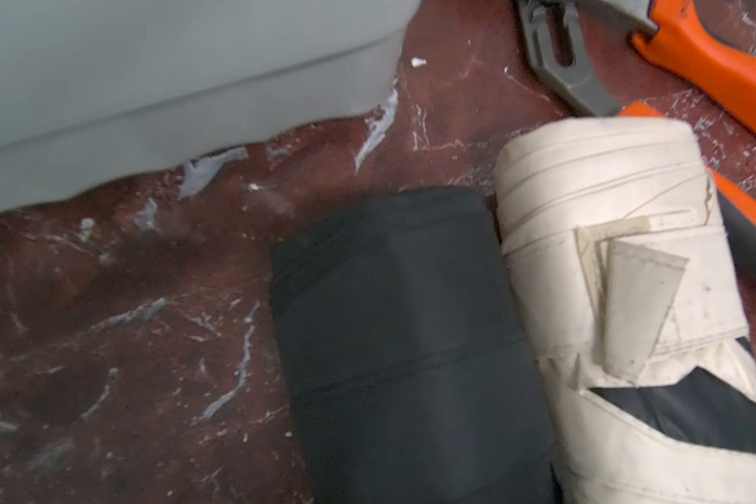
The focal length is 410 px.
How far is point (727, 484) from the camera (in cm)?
10.7
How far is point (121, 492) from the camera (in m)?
0.119
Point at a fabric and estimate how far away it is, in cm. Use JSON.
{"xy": [418, 403], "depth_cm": 9.1}
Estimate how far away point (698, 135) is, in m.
0.169
